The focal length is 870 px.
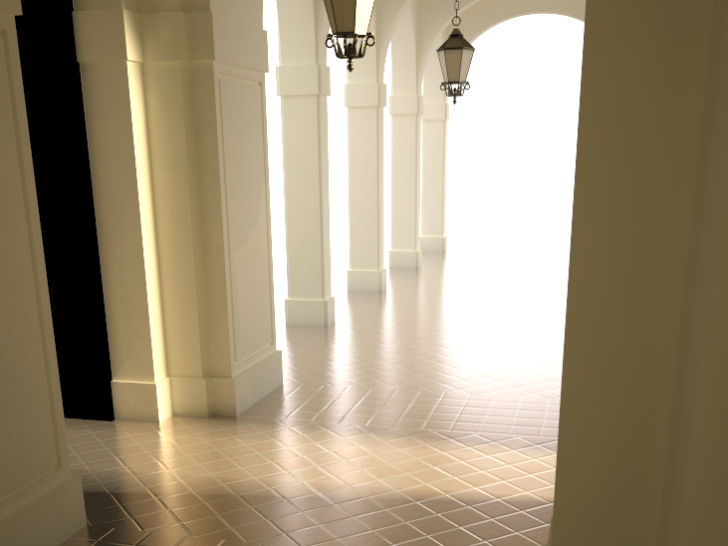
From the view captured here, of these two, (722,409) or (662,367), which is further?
(662,367)

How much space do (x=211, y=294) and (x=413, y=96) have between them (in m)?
13.1

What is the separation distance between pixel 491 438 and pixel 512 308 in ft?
25.5

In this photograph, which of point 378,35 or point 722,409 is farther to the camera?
point 378,35

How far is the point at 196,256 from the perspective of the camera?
9267 mm

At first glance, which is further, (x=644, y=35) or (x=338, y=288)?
(x=338, y=288)

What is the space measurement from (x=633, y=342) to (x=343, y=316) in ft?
38.3

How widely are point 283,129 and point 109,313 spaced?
596cm

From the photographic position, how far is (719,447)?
2.89 metres

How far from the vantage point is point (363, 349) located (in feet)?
41.8

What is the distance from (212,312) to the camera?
30.6ft

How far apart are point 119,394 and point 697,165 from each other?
23.1 feet

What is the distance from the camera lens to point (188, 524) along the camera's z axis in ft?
21.3

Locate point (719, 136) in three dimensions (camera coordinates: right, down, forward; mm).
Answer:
(1188, -445, 3068)

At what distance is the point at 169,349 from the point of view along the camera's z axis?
9.42 metres

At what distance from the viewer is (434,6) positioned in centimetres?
2114

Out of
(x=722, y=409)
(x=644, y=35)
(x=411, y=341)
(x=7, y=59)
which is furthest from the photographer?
(x=411, y=341)

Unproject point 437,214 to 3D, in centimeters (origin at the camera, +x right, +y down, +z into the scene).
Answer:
(208, -159, 2551)

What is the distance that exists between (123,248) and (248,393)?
2.04 meters

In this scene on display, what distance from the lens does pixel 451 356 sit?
12.2 metres

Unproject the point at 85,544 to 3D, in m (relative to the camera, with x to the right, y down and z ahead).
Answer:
(-2.05, 1.96, 6.14)

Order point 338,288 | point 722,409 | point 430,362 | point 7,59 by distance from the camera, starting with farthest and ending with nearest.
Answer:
point 338,288, point 430,362, point 7,59, point 722,409

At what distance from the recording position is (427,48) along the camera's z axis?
21279 millimetres
